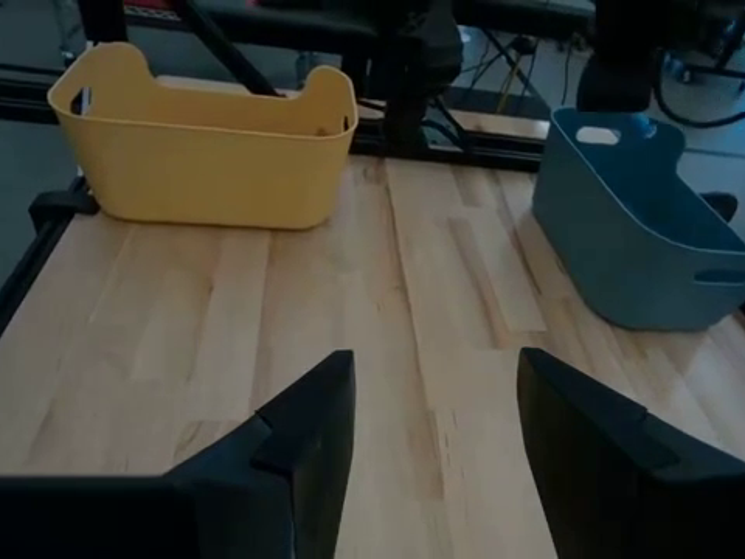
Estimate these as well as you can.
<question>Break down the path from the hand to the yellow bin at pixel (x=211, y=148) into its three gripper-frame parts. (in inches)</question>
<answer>Left: 6.2 inches, up: 0.4 inches, forward: 14.4 inches.</answer>
